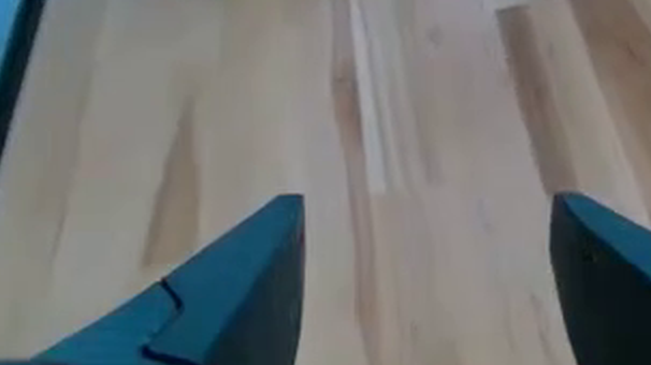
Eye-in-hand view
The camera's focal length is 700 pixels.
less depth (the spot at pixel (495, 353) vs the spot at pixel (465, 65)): The spot at pixel (495, 353).
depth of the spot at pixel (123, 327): 7 centimeters.
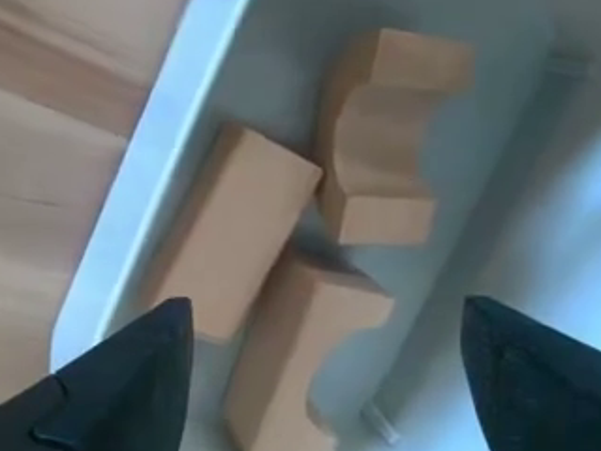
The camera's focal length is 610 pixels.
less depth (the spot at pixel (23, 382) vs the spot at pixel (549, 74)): The spot at pixel (23, 382).
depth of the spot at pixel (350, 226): 18 centimeters.
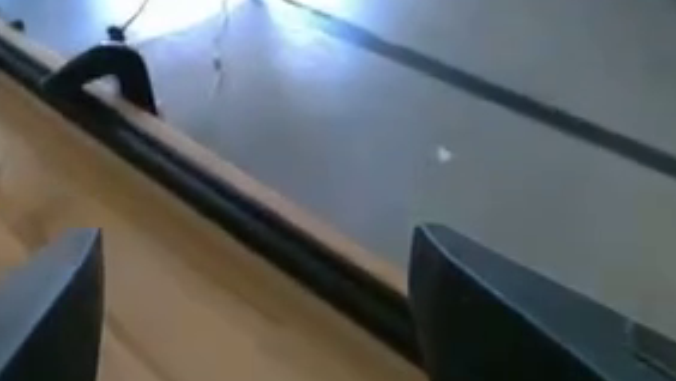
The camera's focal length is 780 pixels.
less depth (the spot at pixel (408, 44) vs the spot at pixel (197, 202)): The spot at pixel (197, 202).
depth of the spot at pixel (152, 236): 48 centimeters.
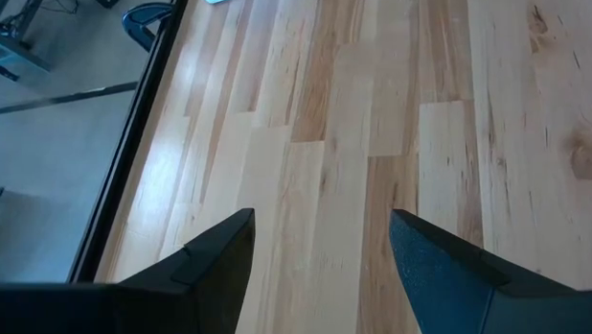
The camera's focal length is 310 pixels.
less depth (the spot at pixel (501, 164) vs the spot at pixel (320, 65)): The spot at pixel (501, 164).
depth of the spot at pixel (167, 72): 47 centimeters.
